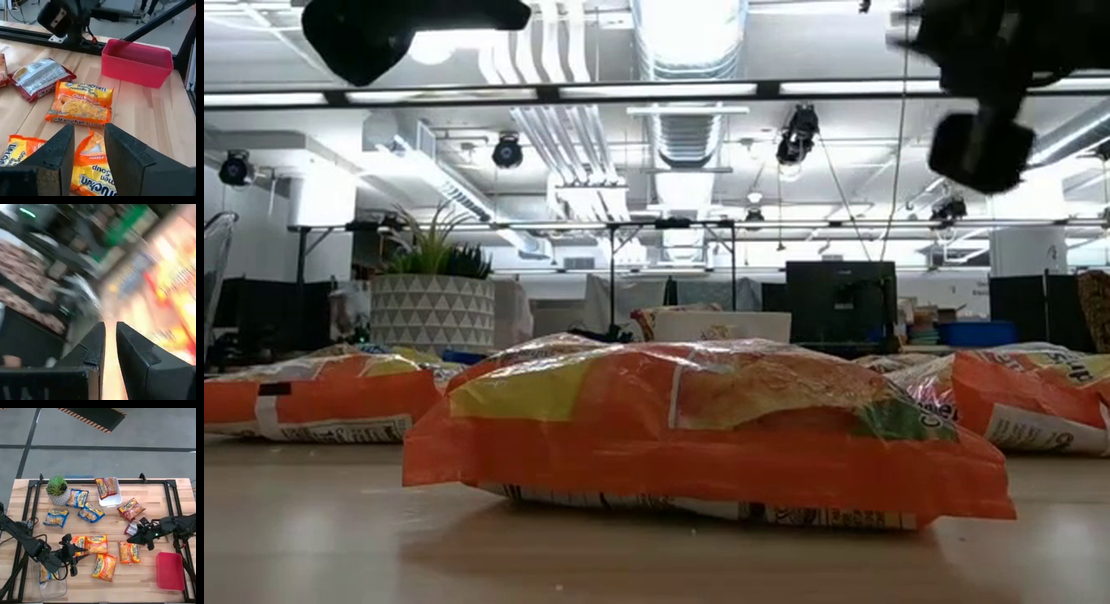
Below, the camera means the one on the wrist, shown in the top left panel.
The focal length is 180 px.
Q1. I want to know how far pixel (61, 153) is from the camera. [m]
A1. 0.066

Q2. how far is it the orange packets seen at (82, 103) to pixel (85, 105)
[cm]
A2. 0.8

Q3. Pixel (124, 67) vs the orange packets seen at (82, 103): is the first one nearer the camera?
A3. No.

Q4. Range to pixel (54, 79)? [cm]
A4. 41.9

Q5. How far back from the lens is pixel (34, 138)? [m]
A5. 0.289

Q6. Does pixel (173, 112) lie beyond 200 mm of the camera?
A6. Yes.

